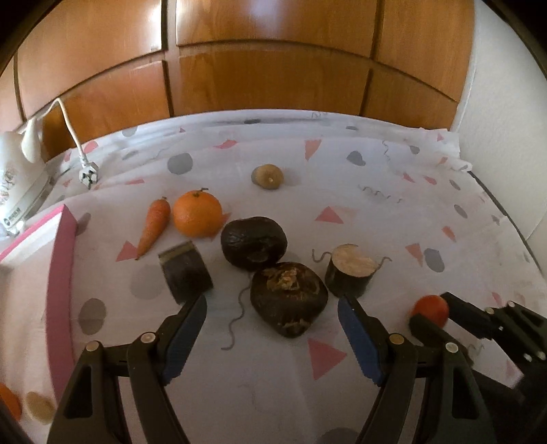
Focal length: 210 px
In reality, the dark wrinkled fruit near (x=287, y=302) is 45 mm wide.
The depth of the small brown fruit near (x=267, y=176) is 205 mm.
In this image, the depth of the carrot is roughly 157 mm.
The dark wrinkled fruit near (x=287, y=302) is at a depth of 111 mm.
